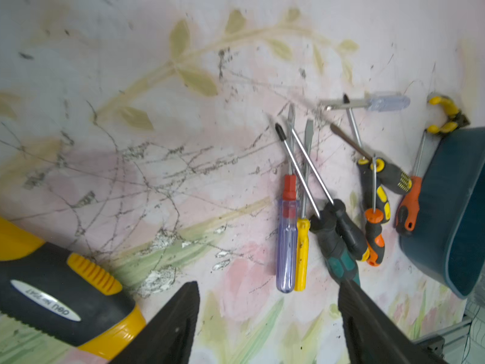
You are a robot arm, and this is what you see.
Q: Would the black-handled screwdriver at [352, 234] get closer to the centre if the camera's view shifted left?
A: no
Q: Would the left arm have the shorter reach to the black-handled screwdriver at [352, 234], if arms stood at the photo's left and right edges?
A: no
